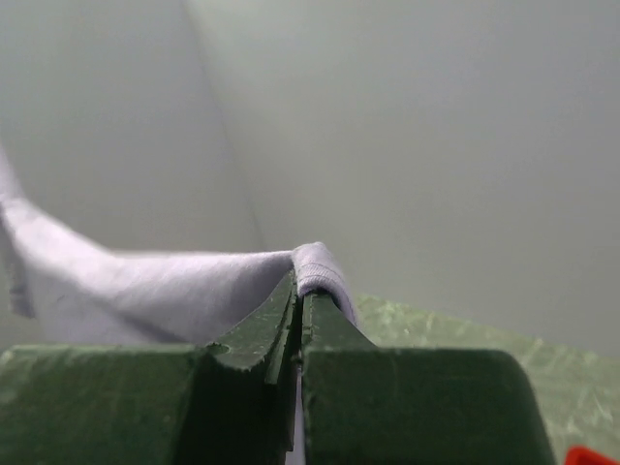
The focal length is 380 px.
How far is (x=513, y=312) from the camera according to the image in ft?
2.717

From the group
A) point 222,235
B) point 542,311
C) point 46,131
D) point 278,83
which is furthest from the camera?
point 222,235

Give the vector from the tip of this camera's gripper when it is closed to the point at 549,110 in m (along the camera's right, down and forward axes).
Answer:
(0.374, -0.209, 0.450)

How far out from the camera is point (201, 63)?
982 mm

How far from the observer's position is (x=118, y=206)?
86.9cm

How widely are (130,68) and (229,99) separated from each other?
9.65 inches

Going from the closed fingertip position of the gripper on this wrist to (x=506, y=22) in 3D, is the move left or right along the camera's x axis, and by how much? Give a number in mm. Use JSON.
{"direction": "right", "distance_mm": 292}

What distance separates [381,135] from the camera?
2.613ft

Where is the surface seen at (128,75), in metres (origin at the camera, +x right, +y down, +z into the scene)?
(-0.422, -0.347, 0.840)

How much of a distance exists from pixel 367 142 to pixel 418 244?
0.263m

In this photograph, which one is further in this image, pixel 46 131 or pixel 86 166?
pixel 86 166

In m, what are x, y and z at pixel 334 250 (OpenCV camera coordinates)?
(0.048, 0.055, 1.068)

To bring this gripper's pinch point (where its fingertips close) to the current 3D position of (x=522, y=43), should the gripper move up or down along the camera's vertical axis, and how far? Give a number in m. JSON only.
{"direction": "up", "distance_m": 0.305}

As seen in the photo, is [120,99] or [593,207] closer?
[593,207]

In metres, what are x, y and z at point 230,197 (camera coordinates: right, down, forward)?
(-0.258, -0.099, 1.123)

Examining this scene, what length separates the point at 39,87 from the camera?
0.716 metres

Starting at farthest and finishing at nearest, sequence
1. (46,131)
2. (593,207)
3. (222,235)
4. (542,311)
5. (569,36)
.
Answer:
(222,235) → (542,311) → (46,131) → (593,207) → (569,36)

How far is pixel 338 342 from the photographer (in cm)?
7.8

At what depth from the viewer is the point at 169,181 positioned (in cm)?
96.1

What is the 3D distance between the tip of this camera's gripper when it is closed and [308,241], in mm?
963

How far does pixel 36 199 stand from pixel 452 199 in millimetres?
829

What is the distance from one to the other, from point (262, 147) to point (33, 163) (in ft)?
1.660

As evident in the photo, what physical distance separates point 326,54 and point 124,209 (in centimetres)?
57.1

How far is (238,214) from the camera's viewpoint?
1162mm

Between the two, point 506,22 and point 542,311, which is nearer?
point 506,22

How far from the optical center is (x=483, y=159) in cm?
69.9
